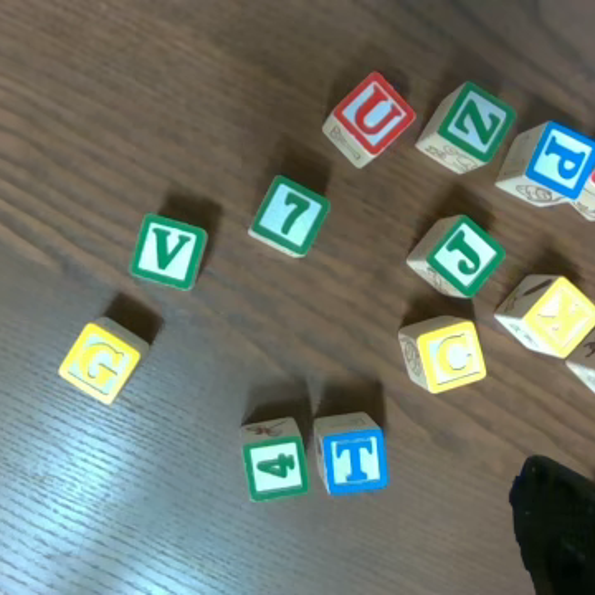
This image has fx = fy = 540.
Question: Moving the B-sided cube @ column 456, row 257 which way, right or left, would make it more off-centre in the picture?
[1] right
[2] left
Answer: 1

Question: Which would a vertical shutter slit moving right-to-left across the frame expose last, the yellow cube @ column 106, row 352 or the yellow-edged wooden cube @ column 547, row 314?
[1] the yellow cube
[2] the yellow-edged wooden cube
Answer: 1

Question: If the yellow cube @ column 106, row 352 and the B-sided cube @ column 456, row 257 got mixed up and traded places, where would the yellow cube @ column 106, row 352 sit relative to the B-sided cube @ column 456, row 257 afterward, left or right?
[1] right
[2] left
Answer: 1

